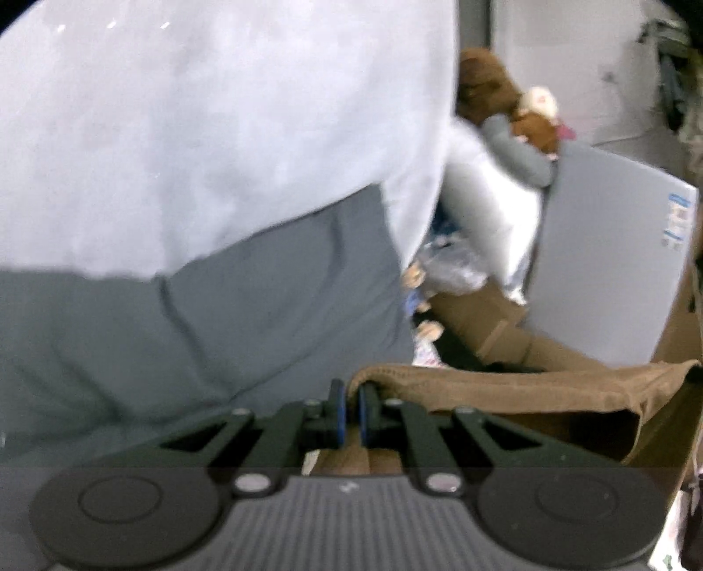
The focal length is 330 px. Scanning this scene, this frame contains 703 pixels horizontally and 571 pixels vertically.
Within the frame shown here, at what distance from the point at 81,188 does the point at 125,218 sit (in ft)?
0.264

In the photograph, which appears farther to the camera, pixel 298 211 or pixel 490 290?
pixel 490 290

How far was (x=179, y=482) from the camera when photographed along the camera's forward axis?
2.15 inches

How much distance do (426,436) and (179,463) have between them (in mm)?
62

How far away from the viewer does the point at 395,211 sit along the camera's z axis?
30.94 inches

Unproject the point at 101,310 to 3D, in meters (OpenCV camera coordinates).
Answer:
(-0.306, 0.000, 0.317)

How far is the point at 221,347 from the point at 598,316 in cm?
89.3

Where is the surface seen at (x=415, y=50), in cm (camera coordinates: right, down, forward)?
(15.4, -60.5, 56.8)

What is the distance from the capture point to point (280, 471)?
6.3cm

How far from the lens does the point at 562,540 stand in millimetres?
36

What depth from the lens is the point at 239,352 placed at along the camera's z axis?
0.447 m

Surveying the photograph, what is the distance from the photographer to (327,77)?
449 mm

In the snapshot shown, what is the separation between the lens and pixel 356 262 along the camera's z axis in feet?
2.021

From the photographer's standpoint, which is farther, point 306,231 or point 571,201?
point 571,201

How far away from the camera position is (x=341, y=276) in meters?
0.588

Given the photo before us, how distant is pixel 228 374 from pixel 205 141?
12.99 inches

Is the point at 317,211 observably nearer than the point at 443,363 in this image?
Yes

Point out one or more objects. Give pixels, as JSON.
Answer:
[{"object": "brown cloth", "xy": [505, 391]}]
